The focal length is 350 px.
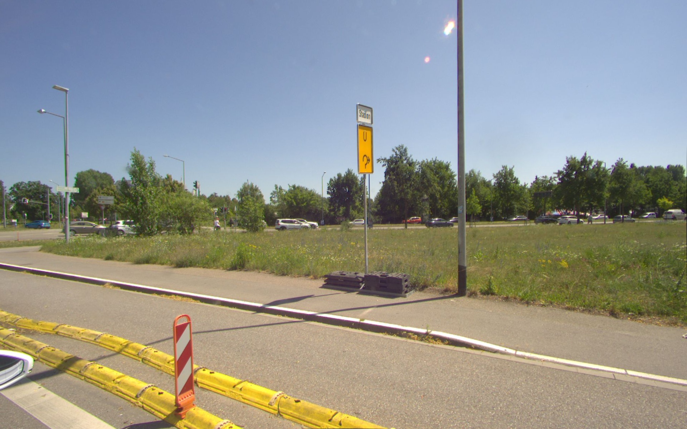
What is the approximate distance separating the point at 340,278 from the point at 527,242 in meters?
17.3

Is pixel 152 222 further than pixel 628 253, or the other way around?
pixel 152 222

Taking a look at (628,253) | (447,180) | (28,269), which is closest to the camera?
(628,253)

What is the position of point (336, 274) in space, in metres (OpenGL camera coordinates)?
(-0.15, -1.06, -7.28)

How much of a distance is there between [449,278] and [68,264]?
12.5 meters

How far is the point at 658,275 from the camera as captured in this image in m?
6.74

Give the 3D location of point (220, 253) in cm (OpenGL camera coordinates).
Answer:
(-379, -96, -1077)

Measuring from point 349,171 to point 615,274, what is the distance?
6290 centimetres

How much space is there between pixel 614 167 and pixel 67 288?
237ft

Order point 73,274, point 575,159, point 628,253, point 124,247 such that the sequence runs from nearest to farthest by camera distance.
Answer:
1. point 628,253
2. point 73,274
3. point 124,247
4. point 575,159

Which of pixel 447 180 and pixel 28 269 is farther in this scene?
pixel 447 180

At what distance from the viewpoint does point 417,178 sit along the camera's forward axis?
44.9 meters

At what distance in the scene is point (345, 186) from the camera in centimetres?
6841

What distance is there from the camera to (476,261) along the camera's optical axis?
10357mm

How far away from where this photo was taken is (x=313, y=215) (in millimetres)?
74569

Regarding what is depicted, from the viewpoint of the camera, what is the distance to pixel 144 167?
965 inches

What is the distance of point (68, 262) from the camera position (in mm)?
12276

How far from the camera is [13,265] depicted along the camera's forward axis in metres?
12.2

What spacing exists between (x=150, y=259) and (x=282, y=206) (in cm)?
5958

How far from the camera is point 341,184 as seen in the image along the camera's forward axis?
227 feet

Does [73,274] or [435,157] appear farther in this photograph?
[435,157]

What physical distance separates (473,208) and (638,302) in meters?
45.7

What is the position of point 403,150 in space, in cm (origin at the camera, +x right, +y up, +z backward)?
(786, 899, -4636)
